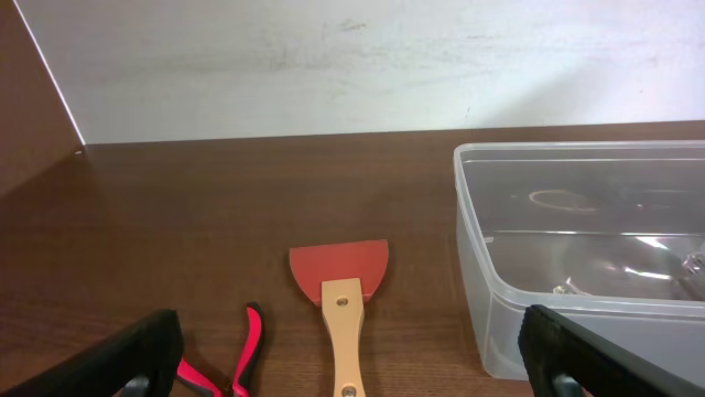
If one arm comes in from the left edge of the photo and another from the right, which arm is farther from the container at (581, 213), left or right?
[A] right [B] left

[B] left

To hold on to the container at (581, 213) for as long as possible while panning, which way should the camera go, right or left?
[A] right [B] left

[A] right

